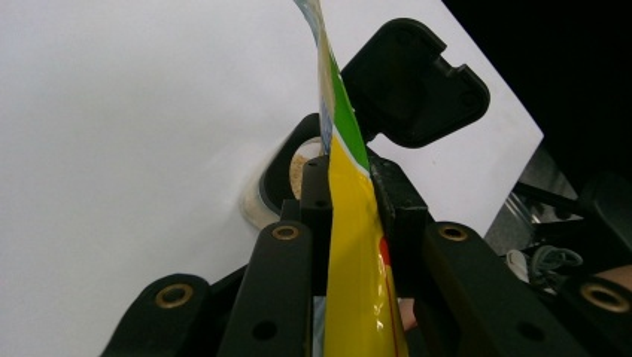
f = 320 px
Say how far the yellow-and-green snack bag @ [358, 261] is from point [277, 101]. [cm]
24.4 centimeters

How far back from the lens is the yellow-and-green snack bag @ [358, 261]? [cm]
7.6 centimeters

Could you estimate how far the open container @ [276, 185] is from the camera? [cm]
19.3 centimeters

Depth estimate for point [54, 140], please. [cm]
22.0 centimeters

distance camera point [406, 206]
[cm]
7.9 centimeters

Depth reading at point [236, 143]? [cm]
27.3 centimeters

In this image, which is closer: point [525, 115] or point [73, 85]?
point [73, 85]

